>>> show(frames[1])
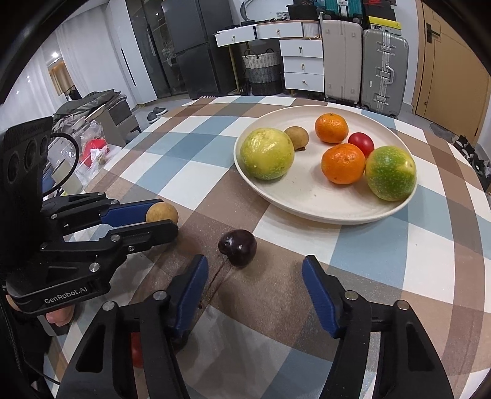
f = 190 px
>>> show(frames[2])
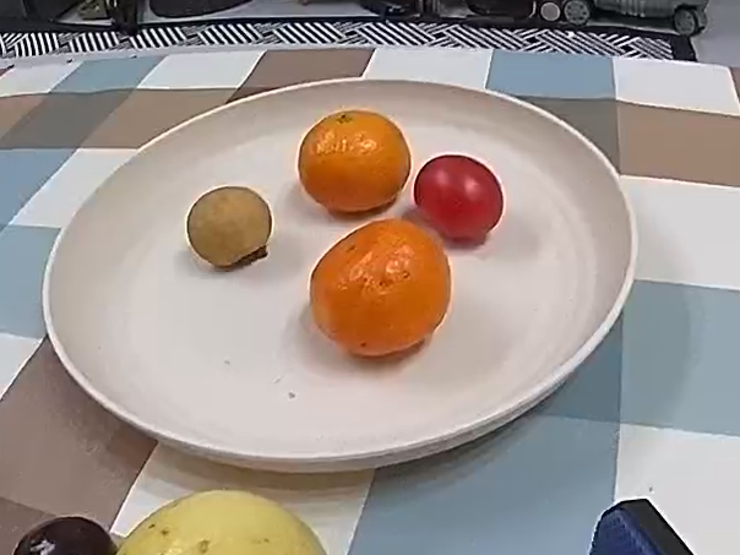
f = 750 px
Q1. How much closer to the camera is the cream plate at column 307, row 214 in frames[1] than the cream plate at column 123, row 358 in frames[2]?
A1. 114 mm

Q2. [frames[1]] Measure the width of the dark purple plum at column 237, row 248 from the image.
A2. 26 mm

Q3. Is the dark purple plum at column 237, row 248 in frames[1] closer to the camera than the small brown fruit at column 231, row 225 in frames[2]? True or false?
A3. True

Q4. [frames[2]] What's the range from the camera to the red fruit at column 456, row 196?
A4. 242 mm

